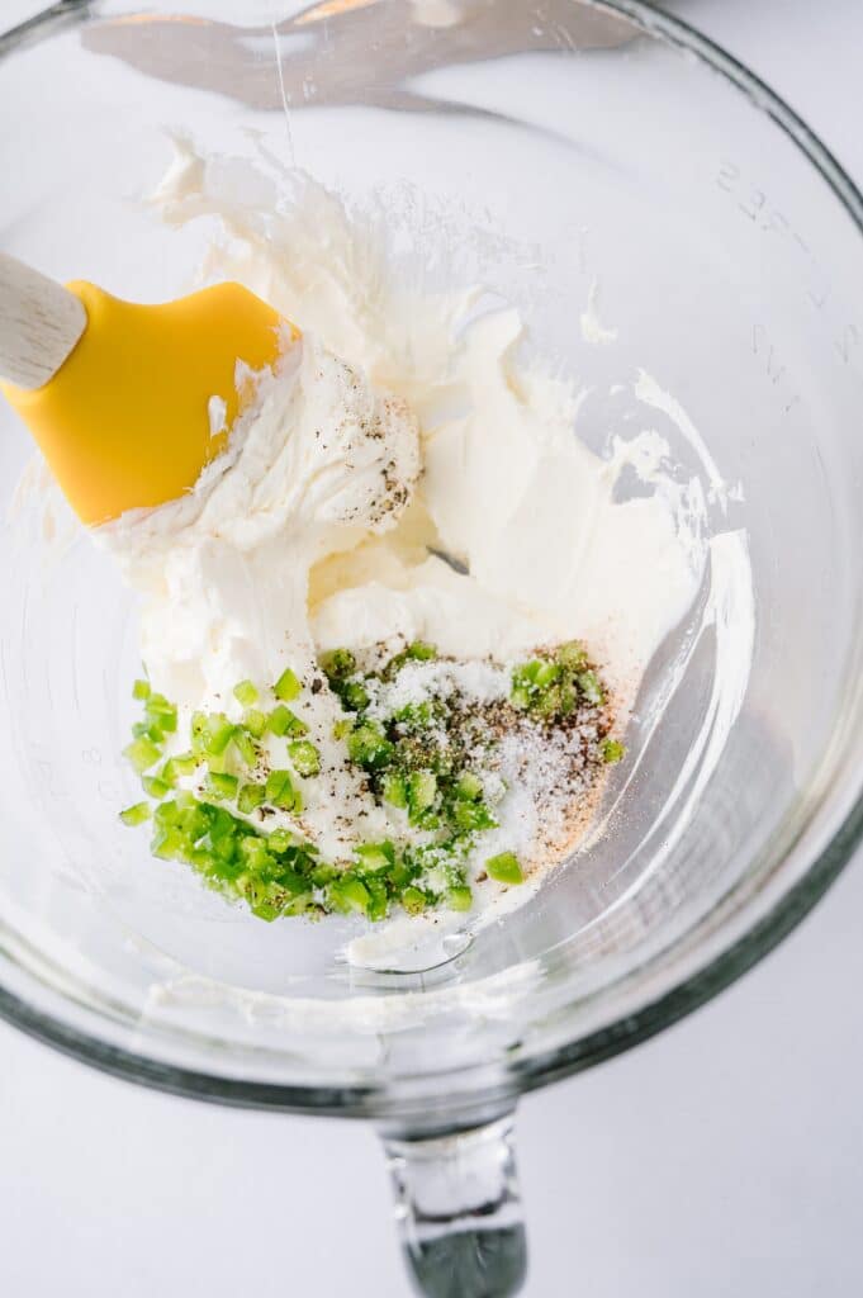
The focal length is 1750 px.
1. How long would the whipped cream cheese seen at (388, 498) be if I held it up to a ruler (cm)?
16.5cm
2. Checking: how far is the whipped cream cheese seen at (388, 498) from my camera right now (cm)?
36.1cm
